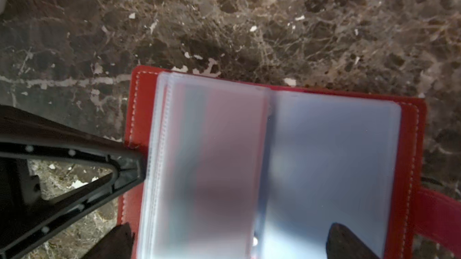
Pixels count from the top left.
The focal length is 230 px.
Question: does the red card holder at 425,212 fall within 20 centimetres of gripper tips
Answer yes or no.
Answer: yes

